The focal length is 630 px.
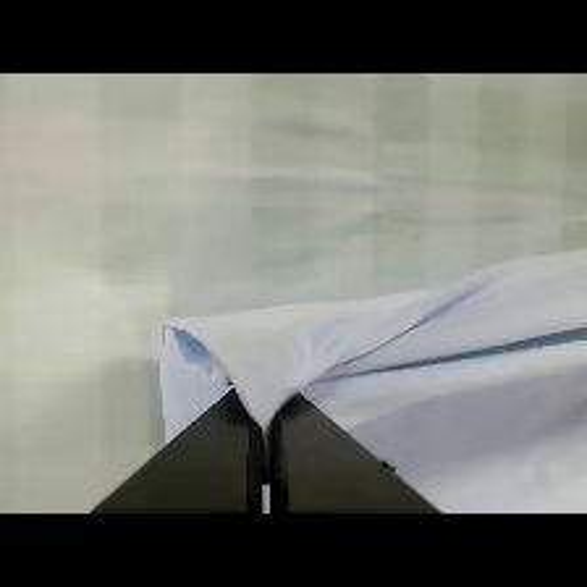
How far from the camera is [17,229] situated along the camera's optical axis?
28.8 cm

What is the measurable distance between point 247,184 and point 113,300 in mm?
93

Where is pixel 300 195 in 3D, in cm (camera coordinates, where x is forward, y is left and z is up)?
(34.7, -1.5, 6.0)

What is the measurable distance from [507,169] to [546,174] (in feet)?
0.12

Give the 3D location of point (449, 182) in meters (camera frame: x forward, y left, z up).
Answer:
(0.389, -0.109, 0.075)

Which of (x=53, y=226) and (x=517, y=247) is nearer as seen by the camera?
(x=53, y=226)

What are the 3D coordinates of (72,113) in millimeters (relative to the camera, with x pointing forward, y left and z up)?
(295, 94, 89)

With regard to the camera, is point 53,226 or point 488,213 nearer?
point 53,226

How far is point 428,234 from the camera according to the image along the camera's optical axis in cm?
38.5

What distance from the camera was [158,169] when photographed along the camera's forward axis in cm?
31.3

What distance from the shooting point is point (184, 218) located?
320mm

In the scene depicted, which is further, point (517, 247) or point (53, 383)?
point (517, 247)

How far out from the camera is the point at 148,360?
1.034 feet

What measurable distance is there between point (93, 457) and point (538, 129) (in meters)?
0.34

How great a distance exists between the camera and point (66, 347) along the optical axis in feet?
0.98

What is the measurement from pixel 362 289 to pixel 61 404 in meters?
0.18

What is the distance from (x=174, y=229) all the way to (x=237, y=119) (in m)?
0.07

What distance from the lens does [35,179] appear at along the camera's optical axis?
290mm

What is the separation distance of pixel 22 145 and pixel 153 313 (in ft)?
0.32

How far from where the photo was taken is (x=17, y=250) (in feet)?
0.94

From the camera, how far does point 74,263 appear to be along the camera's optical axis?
0.980ft
